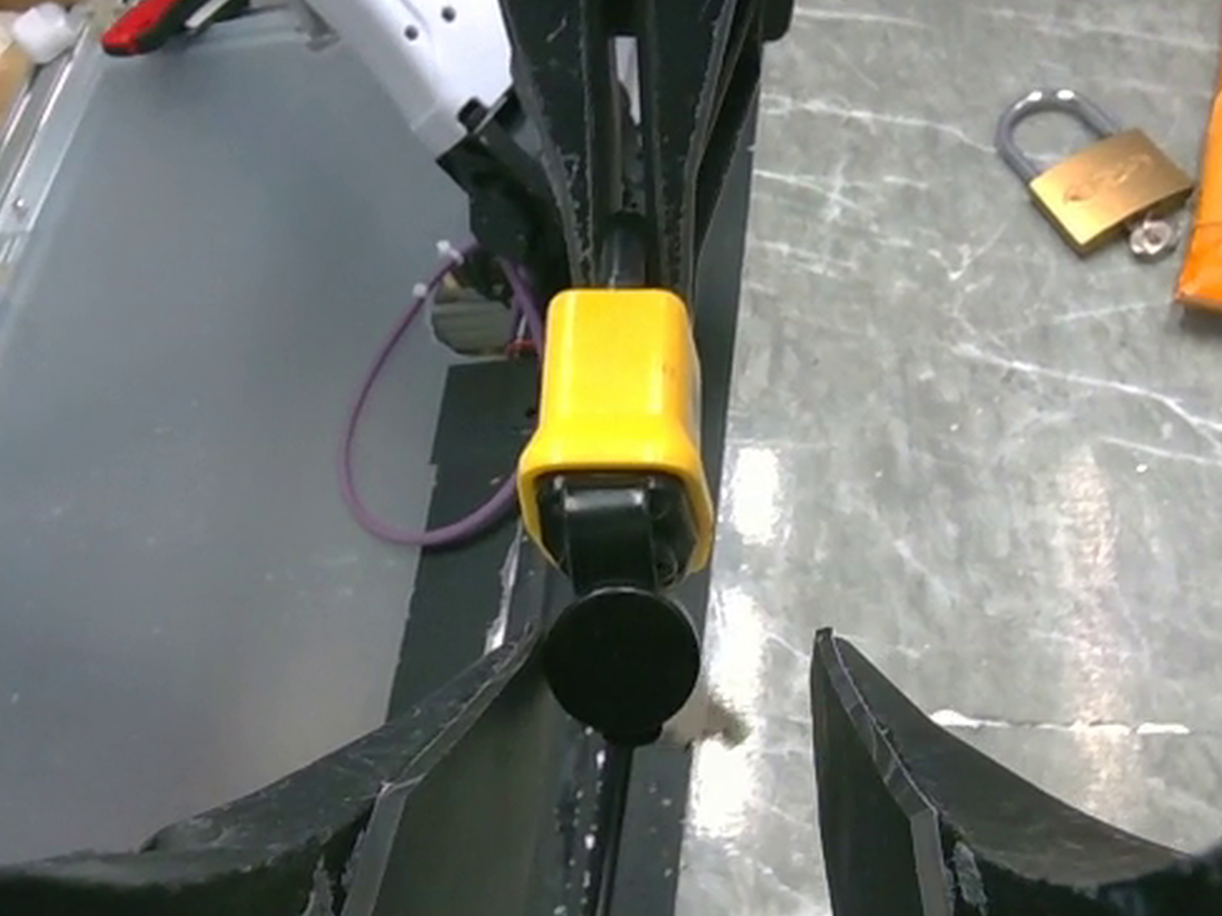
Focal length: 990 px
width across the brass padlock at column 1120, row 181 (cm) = 6.7
